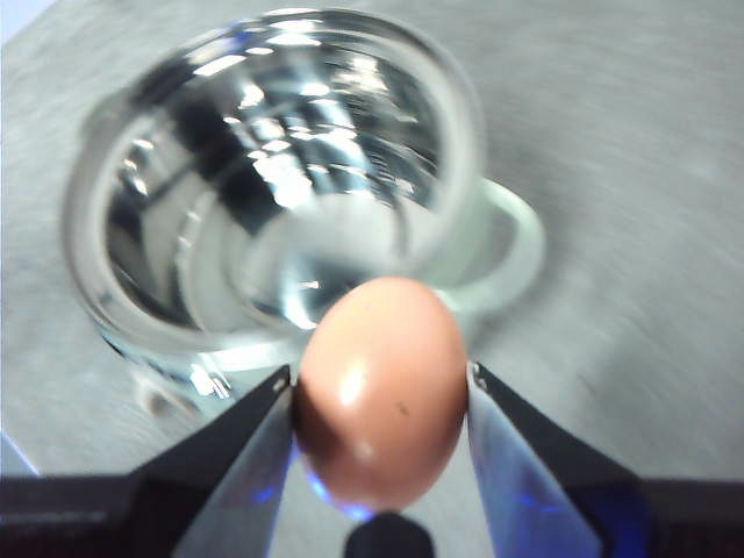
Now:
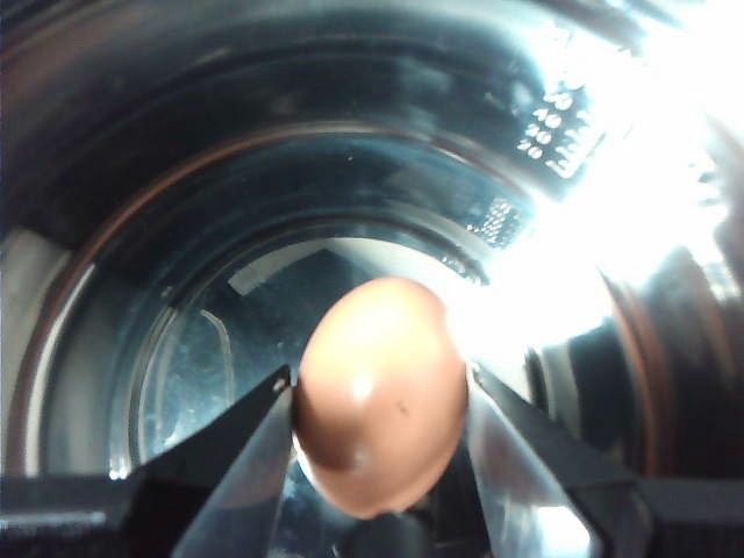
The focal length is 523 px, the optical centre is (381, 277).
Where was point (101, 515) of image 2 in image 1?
on the gripper
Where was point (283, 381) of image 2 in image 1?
on the gripper
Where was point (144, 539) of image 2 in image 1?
on the gripper
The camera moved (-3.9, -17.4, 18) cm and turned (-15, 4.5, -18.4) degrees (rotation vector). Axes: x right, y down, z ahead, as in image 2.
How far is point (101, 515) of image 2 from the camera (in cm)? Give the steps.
Match in image 1: it moves with the camera, so can't triangulate
Depth ~ 5.3 cm
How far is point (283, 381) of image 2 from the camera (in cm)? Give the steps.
Match in image 1: it moves with the camera, so can't triangulate
Depth ~ 11.7 cm
